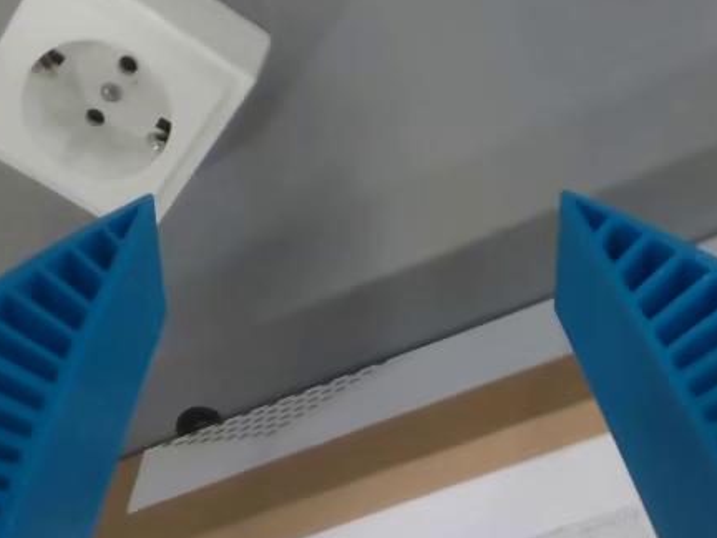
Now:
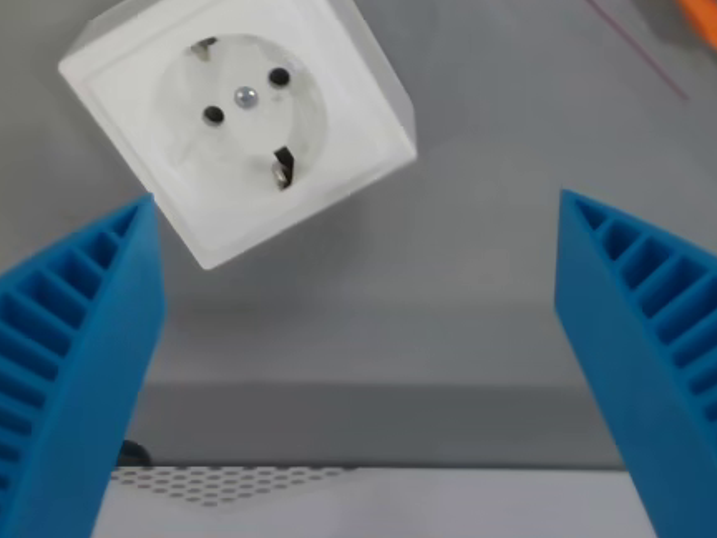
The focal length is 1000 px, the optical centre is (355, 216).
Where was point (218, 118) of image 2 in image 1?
[99, 117]
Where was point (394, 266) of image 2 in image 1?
[329, 178]
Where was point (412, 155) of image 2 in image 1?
[250, 81]
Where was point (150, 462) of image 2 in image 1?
[220, 418]
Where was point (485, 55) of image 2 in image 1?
out of view
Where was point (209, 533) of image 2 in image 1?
[271, 454]
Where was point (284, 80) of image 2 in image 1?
[133, 65]
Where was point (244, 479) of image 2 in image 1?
[297, 403]
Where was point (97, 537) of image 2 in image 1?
[184, 489]
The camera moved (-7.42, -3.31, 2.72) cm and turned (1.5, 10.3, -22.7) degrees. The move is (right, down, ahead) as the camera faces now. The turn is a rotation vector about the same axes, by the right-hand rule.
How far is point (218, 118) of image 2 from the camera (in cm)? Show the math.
Match in image 1: (99, 117)
Lens distortion: small
With the camera's turn undone = (99, 117) rotated by (-1.5, -10.3, 22.7) degrees = (-40, 5)
Parallax in x = -40 − 218 = -258 px
Pixels from centre = -40 − 355 = -395 px
Depth = (focal length × move right − pixels from centre × move ahead) / parallax = (1000 × (-7.42) − (-395) × 2.72) / (-258) = (-7420 − (-1074.4)) / (-258) = -6345.6 / (-258) = 24.6 cm
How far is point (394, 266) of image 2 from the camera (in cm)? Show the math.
Match in image 1: (329, 178)
Lens distortion: small
With the camera's turn undone = (329, 178) rotated by (-1.5, -10.3, 22.7) degrees = (163, 160)
Parallax in x = 163 − 394 = -231 px
Pixels from centre = 163 − 355 = -192 px
Depth = (focal length × move right − pixels from centre × move ahead) / parallax = (1000 × (-7.42) − (-192) × 2.72) / (-231) = (-7420 − (-522.24)) / (-231) = -6897.76 / (-231) = 29.9 cm
